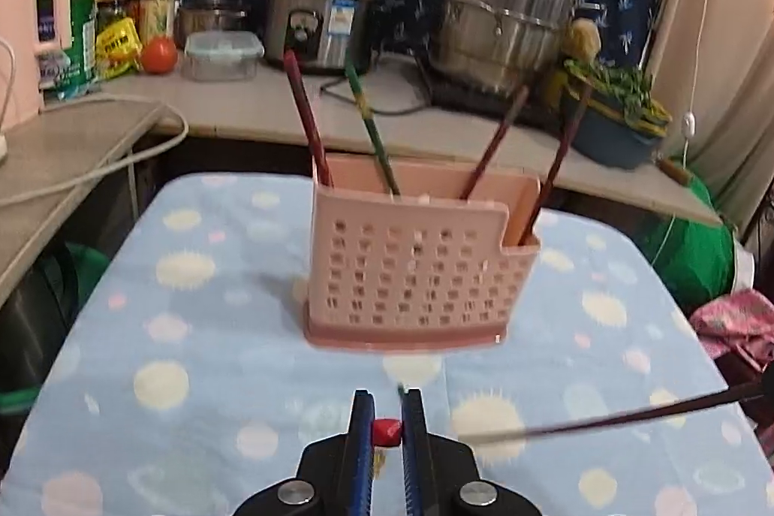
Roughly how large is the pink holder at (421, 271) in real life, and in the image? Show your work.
Physical size ≈ 16.1 cm
Edges: (418, 350), (429, 162)
Size in pixels = √((429 - 418)² + (350 - 162)²) = 188 px
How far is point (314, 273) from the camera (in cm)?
34.8
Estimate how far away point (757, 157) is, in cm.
104.6
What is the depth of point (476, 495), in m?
0.075
